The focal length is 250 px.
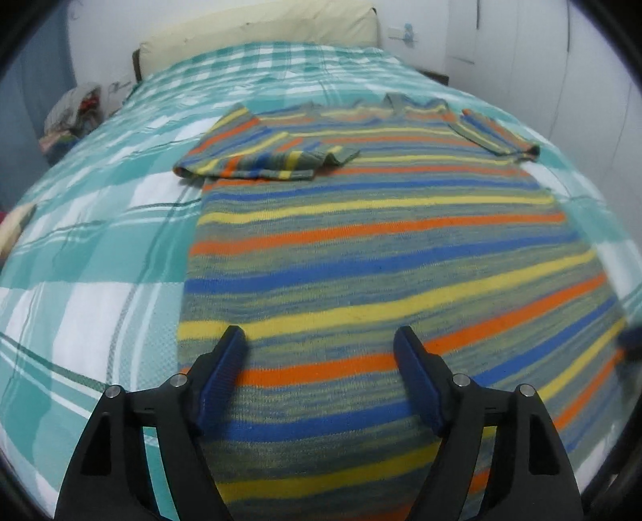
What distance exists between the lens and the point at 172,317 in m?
0.121

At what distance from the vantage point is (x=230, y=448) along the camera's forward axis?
0.251 feet

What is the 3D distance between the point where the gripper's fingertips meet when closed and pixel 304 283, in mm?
26

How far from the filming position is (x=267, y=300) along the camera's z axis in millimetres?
126

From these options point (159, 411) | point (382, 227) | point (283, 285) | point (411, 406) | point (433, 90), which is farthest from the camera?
point (433, 90)

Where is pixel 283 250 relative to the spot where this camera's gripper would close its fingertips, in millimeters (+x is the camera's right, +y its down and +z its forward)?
(-21, -44, 17)

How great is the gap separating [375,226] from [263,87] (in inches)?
24.81

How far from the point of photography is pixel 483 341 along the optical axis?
0.102m

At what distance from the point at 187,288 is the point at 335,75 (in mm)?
825

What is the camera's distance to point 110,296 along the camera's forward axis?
0.128m

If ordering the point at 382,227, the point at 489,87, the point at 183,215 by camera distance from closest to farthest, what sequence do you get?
the point at 382,227, the point at 183,215, the point at 489,87

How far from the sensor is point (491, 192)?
18.6 centimetres

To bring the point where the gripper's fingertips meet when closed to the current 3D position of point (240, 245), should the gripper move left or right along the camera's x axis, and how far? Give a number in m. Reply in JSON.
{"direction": "left", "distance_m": 0.048}

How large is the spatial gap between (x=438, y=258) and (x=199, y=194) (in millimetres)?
207

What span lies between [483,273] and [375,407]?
10.4 cm

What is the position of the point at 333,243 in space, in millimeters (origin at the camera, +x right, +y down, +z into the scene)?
(9, -14, 149)

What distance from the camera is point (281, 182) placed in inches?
7.84

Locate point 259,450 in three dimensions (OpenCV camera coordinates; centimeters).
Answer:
(-2.4, 7.4, 7.7)

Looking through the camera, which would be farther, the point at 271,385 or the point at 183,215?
the point at 183,215

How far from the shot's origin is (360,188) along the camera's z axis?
0.608ft

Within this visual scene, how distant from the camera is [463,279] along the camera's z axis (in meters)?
0.127

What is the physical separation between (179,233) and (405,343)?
0.172 metres

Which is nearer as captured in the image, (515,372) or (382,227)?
(515,372)

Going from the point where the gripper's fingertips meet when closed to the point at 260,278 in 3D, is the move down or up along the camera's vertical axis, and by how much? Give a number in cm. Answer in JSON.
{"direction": "up", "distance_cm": 2.8}

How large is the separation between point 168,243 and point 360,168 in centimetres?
17.3

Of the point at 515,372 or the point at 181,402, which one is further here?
the point at 515,372

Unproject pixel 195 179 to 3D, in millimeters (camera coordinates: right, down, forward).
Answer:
(-127, -89, 224)
